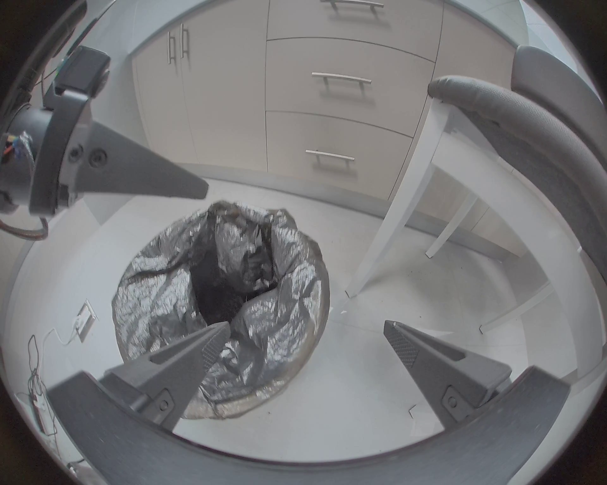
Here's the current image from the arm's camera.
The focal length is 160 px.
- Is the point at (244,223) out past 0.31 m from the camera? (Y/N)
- N
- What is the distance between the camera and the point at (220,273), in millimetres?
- ~230 mm
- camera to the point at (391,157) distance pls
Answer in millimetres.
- ~421 mm
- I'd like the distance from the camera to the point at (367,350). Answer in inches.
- ~12.5 in
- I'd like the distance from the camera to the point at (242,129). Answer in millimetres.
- ~486 mm
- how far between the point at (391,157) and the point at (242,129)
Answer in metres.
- ~0.507 m
